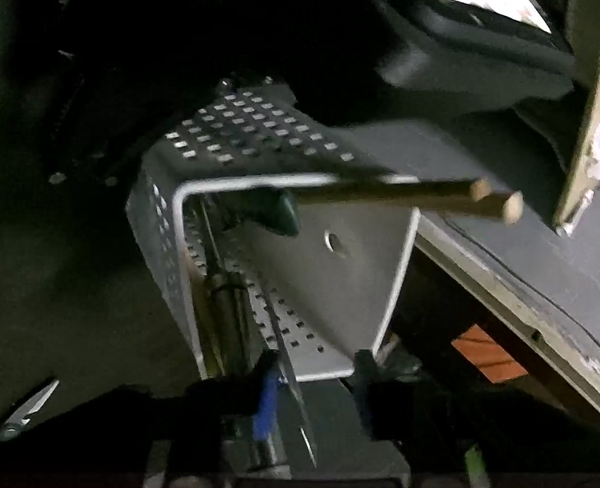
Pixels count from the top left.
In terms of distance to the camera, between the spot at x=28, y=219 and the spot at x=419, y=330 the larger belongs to the spot at x=419, y=330.
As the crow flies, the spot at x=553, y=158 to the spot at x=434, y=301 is 87.8 cm.
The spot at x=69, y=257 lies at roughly 25.0 cm from the camera.
